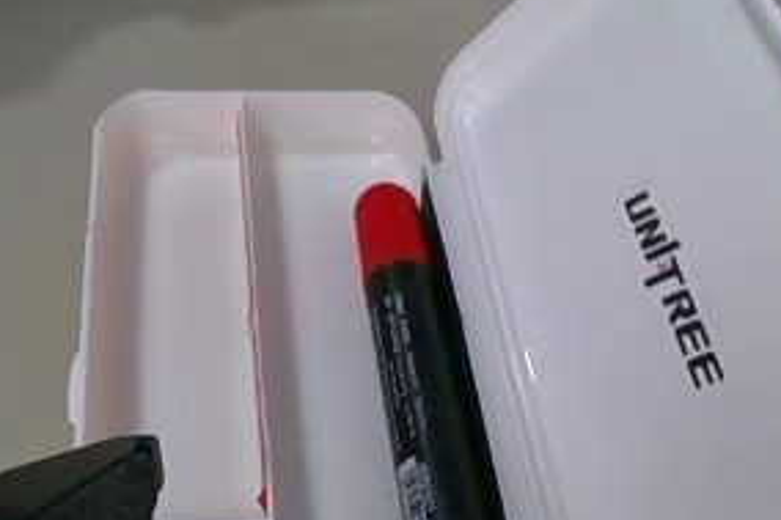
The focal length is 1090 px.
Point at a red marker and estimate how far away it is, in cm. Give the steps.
Position in the image: (424, 419)
Edge pixels: (390, 429), (476, 411)
Size in pixels = sqrt((476 - 390)**2 + (429 - 411)**2) = 88 px
Physical size ~ 1.9 cm
Distance from the camera = focal length * physical size / size in pixels = 1090 * 1.9 / 88 = 23.5 cm
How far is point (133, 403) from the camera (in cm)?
24.3
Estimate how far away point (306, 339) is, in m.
0.260
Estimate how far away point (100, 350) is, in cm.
24.1
